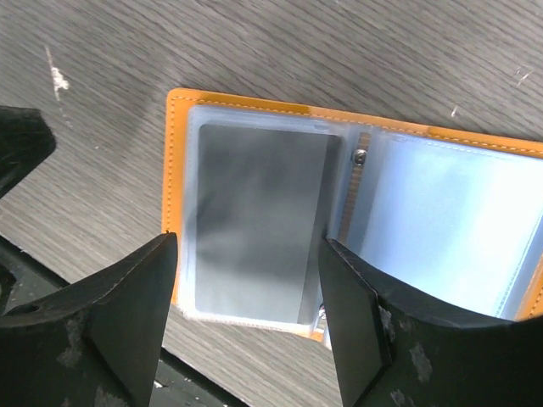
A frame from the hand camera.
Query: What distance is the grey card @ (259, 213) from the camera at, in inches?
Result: approx. 5.8 in
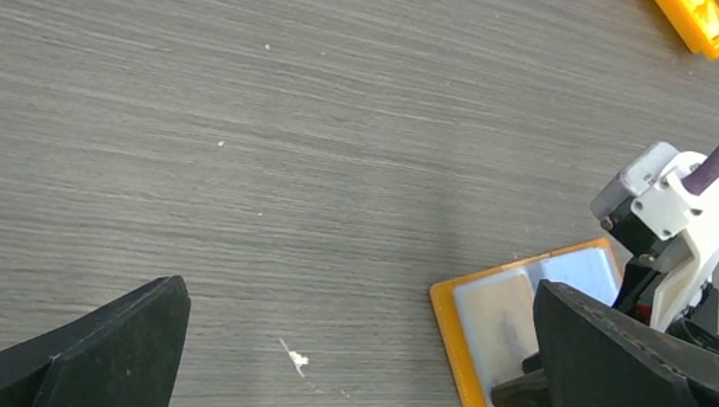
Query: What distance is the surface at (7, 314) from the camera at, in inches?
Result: approx. 10.8 in
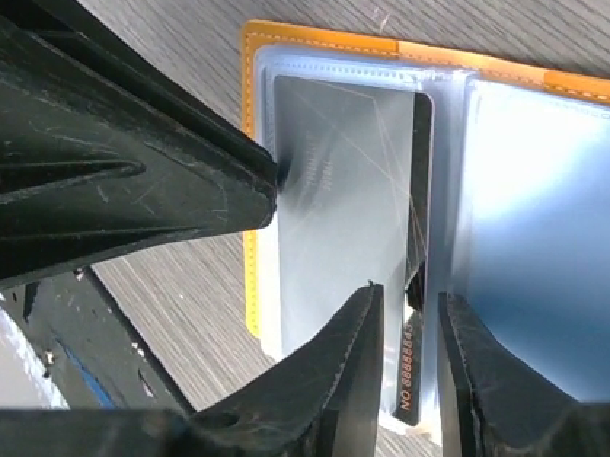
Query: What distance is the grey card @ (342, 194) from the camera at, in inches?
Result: approx. 6.5 in
